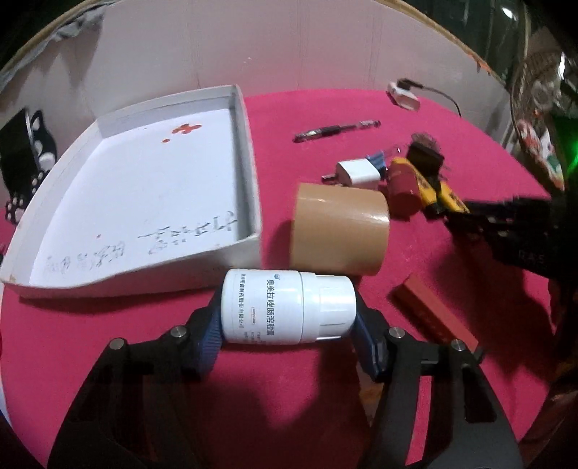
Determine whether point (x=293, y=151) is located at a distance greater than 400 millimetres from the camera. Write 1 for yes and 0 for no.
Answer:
0
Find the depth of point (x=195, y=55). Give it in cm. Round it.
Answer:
Point (x=195, y=55) sits about 25 centimetres away.
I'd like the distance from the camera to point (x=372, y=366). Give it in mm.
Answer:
Looks like 65 millimetres.
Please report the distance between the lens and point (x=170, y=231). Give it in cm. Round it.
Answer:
Approximately 15 centimetres.
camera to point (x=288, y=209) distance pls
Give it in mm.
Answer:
Roughly 169 millimetres from the viewpoint.
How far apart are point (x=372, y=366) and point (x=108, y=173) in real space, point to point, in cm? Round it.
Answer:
I'd say 30 centimetres.
